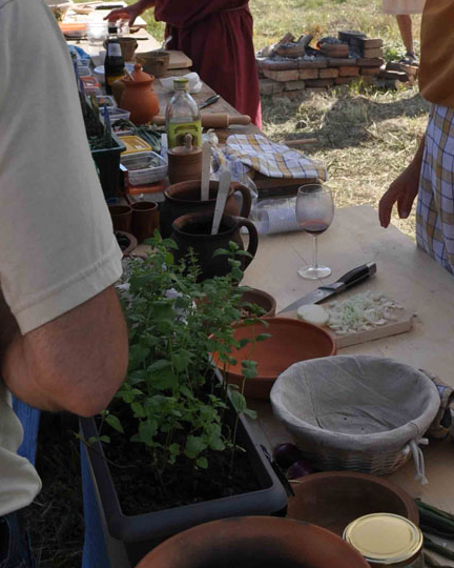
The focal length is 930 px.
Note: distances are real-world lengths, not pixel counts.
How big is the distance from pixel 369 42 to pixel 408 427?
6.62 m

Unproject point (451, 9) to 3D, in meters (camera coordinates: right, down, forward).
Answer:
(0.54, -0.66, 2.18)

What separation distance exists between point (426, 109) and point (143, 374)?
6016mm

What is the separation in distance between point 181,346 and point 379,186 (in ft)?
14.7

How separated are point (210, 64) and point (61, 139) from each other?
3.78 metres

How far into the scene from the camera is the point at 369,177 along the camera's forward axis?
5796 millimetres

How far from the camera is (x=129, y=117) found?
336 centimetres

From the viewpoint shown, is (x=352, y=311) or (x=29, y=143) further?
(x=352, y=311)

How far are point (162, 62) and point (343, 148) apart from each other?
242 cm

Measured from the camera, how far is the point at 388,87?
7.52 m

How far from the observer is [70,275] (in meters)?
0.91

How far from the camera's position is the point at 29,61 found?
0.88 metres

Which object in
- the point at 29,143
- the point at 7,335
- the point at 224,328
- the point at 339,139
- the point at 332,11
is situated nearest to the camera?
the point at 29,143

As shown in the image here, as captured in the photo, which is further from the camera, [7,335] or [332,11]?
[332,11]

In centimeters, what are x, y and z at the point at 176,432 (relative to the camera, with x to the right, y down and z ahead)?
(-7, 20, 131)

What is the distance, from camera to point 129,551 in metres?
1.18

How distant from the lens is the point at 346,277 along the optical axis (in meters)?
2.10

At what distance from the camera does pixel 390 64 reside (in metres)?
7.66

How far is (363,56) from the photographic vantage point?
7.55m

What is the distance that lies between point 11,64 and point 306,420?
0.85m

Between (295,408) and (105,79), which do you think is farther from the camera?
(105,79)

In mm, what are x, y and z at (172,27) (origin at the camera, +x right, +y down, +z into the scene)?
(-279, -1306, 4708)

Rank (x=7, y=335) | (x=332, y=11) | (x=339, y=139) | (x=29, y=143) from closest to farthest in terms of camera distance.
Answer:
(x=29, y=143), (x=7, y=335), (x=339, y=139), (x=332, y=11)
